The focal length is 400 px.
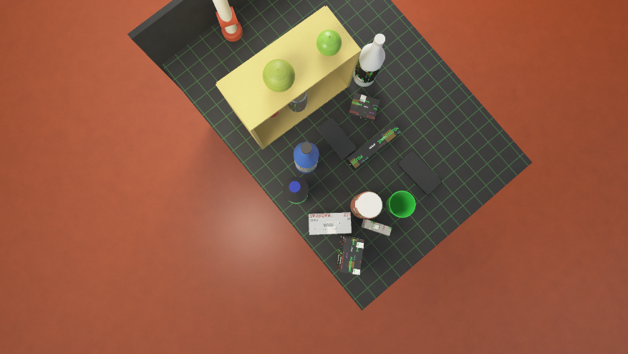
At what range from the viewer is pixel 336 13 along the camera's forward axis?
56.43 inches

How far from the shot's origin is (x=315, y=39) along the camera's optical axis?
3.613 ft

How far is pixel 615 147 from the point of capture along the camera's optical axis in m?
2.294

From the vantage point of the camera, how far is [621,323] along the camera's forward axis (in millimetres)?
2200

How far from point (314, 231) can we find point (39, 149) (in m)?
1.812

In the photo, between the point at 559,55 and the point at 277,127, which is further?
the point at 559,55

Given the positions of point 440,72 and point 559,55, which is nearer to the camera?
point 440,72

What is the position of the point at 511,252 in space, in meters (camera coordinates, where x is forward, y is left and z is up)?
(2.224, -1.095, -0.418)

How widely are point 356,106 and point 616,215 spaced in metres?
1.845

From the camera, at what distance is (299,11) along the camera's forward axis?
1.431 m

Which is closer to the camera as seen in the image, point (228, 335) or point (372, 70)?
point (372, 70)

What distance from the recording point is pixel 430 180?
1375mm

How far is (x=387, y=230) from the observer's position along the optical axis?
1.294m

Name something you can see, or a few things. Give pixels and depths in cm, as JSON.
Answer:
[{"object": "bottle", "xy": [296, 189], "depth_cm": 106.9}, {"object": "phone", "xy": [419, 173], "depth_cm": 137.7}, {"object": "cup", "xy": [401, 204], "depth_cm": 136.9}]

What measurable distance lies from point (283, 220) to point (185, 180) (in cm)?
57.9

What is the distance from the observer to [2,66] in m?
2.262

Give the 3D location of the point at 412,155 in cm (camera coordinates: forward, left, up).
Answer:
(138.2, -33.7, 7.5)

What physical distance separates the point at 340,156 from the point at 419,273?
1.131 m
